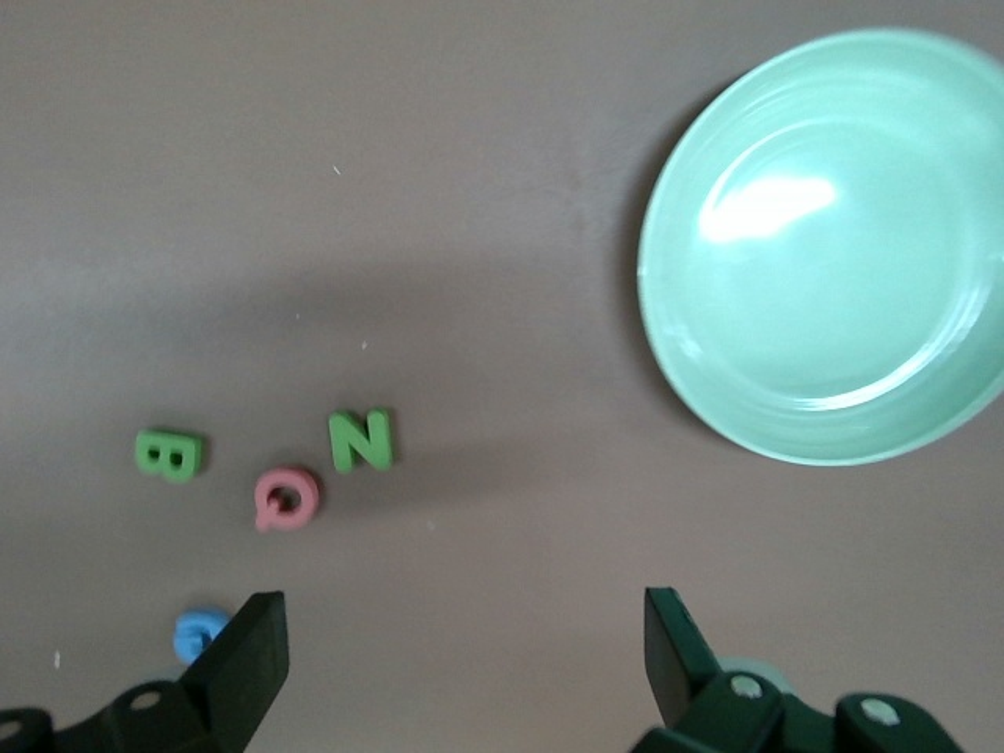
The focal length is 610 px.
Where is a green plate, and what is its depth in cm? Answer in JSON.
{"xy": [821, 259], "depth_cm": 30.0}
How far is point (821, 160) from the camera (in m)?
0.290
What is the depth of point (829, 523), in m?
0.333
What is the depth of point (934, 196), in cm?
29.2
